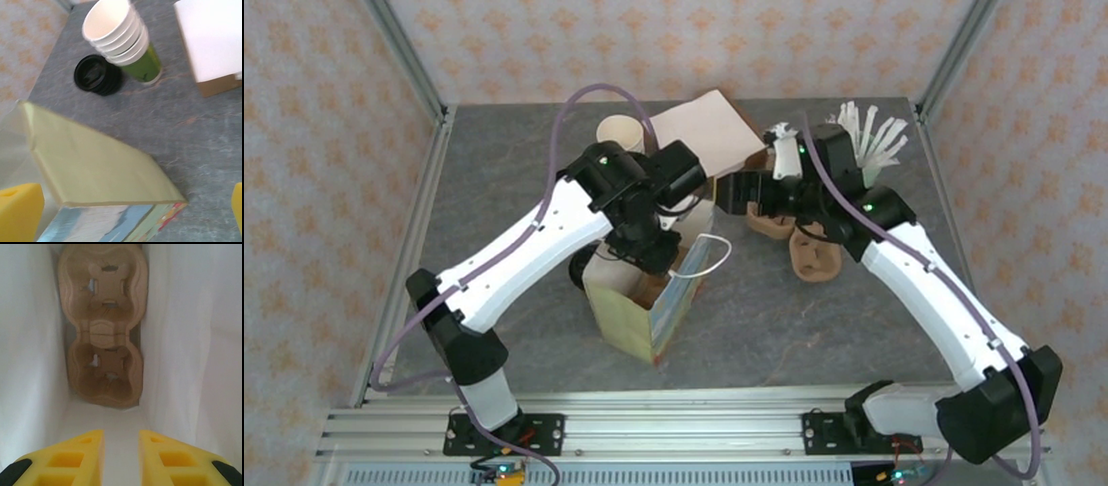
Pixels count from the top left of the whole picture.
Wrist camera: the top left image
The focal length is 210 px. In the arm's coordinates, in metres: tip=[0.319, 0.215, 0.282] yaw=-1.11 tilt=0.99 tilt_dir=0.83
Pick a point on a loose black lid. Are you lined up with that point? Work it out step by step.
Loose black lid: at (98, 74)
Where the gripper would land, going straight down: (222, 205)
Error right in the picture ≈ -0.217 m
Error up in the picture ≈ 0.278 m
Picture right, in the arm's axes = (cos(yaw), sin(yaw)) = (cos(-1.11), sin(-1.11)) = (0.445, -0.896)
Picture up, in the arm's axes = (-sin(yaw), cos(yaw)) = (0.896, 0.445)
Move = error right · picture right + error up · picture up = -0.217 · (0.445, -0.896) + 0.278 · (0.896, 0.445) = (0.153, 0.318) m
Goal = tip + move = (0.319, 0.215) + (0.153, 0.318) = (0.472, 0.533) m
Distance to move = √(0.153² + 0.318²) = 0.353 m
Lined up (within 0.02 m)? 0.353 ≥ 0.02, so no
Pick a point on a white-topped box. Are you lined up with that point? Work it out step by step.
White-topped box: at (239, 38)
Where the gripper would land, going straight down: (222, 205)
Error right in the picture ≈ 0.077 m
Error up in the picture ≈ 0.251 m
Picture right, in the arm's axes = (cos(yaw), sin(yaw)) = (cos(-1.11), sin(-1.11)) = (0.445, -0.896)
Picture up, in the arm's axes = (-sin(yaw), cos(yaw)) = (0.896, 0.445)
Move = error right · picture right + error up · picture up = 0.077 · (0.445, -0.896) + 0.251 · (0.896, 0.445) = (0.259, 0.043) m
Goal = tip + move = (0.319, 0.215) + (0.259, 0.043) = (0.578, 0.258) m
Distance to move = √(0.259² + 0.043²) = 0.263 m
Lined up (within 0.02 m)? 0.263 ≥ 0.02, so no
